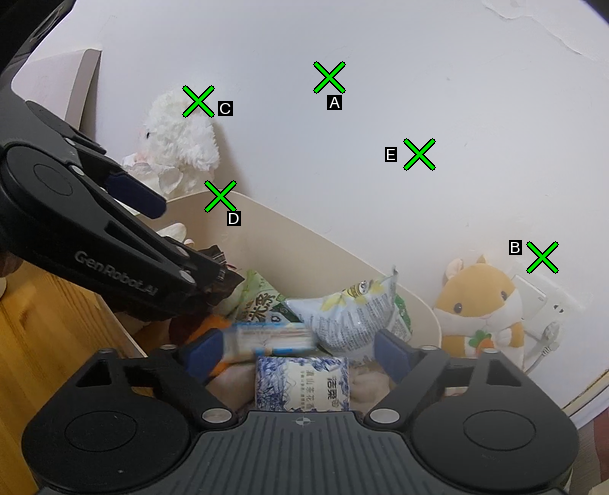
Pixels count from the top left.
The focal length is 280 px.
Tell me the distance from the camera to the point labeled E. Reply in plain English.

Looking through the camera, the point labeled E is about 277 mm away.

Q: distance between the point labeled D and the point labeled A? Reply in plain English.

Going straight from the point labeled D to the point labeled A covers 180 mm.

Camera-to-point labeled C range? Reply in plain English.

The depth at the point labeled C is 276 mm.

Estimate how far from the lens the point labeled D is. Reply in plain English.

The estimated depth of the point labeled D from the camera is 306 mm.

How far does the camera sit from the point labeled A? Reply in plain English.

The camera sees the point labeled A at a depth of 264 mm.

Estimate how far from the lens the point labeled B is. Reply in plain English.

From the lens, the point labeled B is about 273 mm away.

